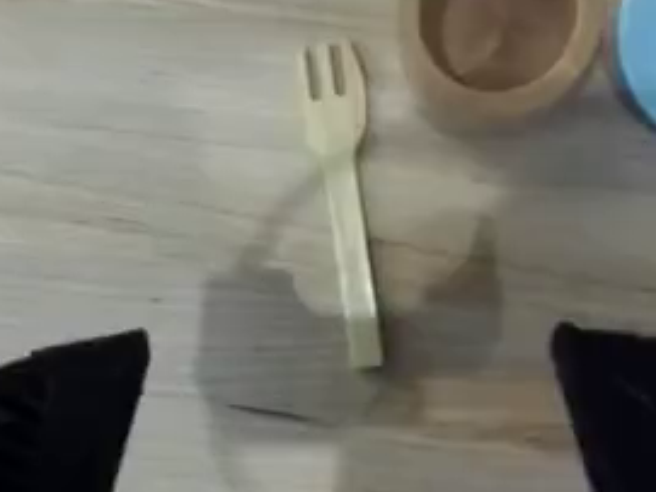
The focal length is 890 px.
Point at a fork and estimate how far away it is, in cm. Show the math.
Location: (342, 199)
Edges: (328, 42), (366, 369)
Span in pixels = sqrt((366 - 328)^2 + (369 - 42)^2) = 329 px
Actual span ≈ 11.4 cm
Depth = focal length * actual span / span in pixels = 890 * 11.4 / 329 = 30.8 cm
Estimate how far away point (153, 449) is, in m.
0.317
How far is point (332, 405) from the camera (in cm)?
31.0
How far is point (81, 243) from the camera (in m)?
0.319
